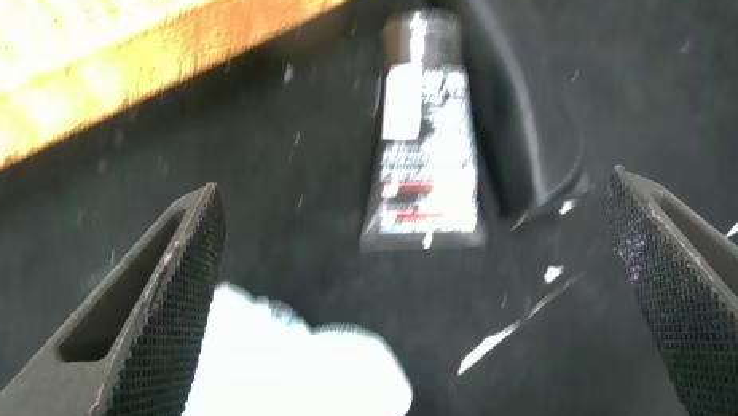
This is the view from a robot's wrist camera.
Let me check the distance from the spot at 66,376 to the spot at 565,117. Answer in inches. 12.0 in.
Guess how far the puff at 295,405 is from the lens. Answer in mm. 204 mm.
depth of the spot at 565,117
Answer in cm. 31.5 cm.
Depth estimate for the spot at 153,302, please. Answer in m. 0.085 m.
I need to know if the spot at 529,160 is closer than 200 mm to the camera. No.
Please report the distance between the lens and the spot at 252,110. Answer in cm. 30.1 cm.
